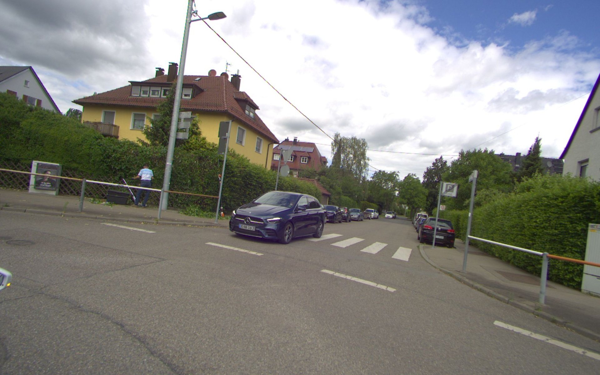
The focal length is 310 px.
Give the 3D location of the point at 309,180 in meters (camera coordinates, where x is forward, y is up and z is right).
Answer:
(33.70, 1.62, 0.91)

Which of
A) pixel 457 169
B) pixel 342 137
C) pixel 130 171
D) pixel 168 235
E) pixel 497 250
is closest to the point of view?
pixel 168 235

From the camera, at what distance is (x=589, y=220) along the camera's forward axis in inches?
306

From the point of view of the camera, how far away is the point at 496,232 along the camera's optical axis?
12.7 meters

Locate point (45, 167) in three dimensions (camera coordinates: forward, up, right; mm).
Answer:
(11008, 974, -9128)

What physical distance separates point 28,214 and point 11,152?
5.08 m

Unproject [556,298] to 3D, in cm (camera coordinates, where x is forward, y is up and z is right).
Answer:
(631, -203, 522)

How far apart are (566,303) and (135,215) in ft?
37.3

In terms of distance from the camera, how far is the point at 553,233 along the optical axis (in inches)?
331

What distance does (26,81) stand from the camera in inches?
1554

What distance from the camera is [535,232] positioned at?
931 cm

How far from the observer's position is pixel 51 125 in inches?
445

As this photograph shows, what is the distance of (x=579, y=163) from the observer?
61.4ft

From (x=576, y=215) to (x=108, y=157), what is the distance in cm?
1556

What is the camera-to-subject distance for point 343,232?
52.3 ft

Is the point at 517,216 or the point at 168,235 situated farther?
the point at 517,216

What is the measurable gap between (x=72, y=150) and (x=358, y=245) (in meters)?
11.3

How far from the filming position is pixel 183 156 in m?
13.6

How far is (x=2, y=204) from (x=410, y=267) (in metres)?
11.0

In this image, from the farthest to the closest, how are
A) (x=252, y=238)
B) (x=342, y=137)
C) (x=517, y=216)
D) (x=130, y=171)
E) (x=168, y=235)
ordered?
(x=342, y=137)
(x=130, y=171)
(x=517, y=216)
(x=252, y=238)
(x=168, y=235)

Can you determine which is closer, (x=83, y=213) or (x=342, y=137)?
(x=83, y=213)

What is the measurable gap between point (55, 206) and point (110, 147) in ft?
12.0
